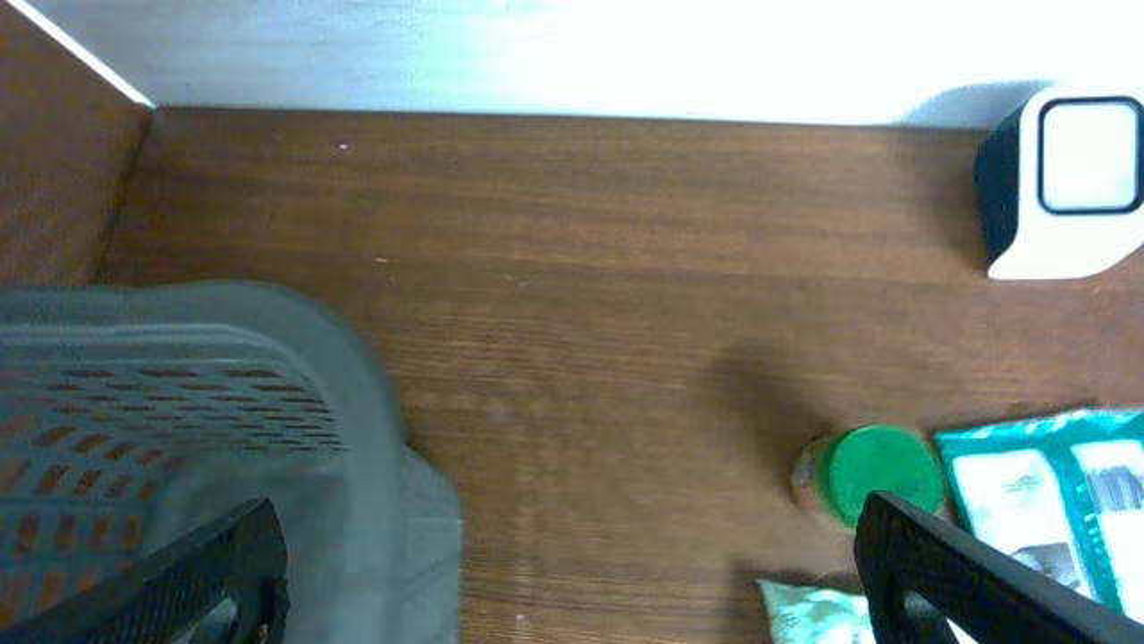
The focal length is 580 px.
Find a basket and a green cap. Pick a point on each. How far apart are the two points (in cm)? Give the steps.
Basket: pixel (197, 396), depth: about 27.4 cm
Green cap: pixel (880, 458), depth: about 35.5 cm
Gap in the image plane: about 37.1 cm
Depth gap = 35.5 - 27.4 = 8.1 cm
Straight-line distance = sqrt(gap in the image plane^2 + depth gap^2) = sqrt(37.1^2 + 8.1^2) = 38.0 cm
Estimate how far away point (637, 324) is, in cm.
48.1
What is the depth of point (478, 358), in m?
0.48
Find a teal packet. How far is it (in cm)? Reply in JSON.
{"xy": [1046, 473], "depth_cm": 40.8}
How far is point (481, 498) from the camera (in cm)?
44.6
